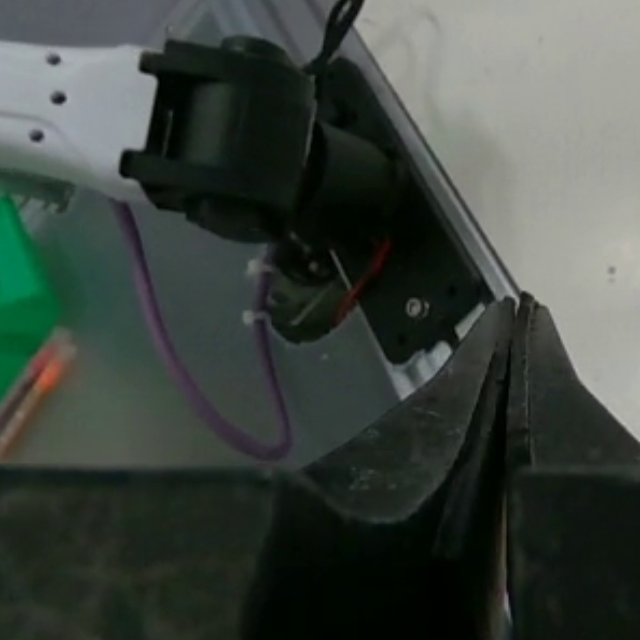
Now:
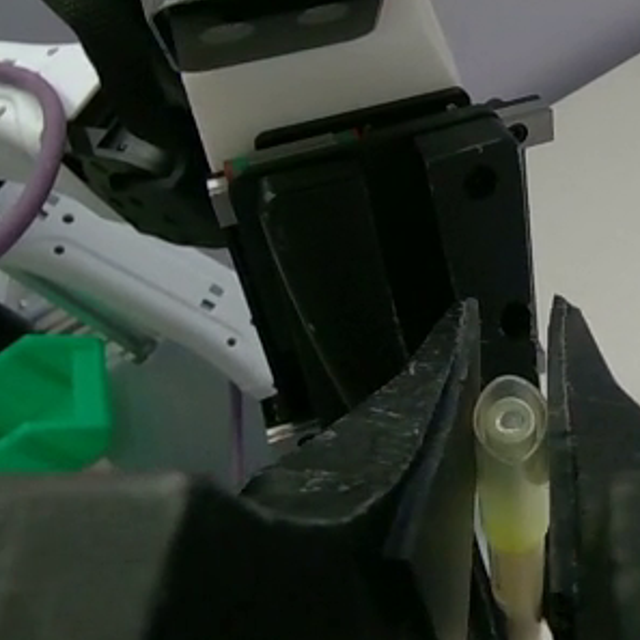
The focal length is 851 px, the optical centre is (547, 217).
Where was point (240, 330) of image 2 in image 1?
[46, 118]
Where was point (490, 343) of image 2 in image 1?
moved
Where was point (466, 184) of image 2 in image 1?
moved
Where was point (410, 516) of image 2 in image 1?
on the gripper
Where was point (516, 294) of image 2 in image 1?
moved
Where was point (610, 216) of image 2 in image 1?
out of view
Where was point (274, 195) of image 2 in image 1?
moved
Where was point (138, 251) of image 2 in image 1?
out of view
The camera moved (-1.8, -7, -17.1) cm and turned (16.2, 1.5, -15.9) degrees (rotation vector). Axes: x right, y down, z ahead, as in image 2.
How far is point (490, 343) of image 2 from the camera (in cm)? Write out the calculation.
Match in image 1: it moved, so can't triangulate
Estimated depth ~ 19.2 cm
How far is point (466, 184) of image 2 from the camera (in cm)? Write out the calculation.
Match in image 1: it moved, so can't triangulate
Estimated depth ~ 18.6 cm
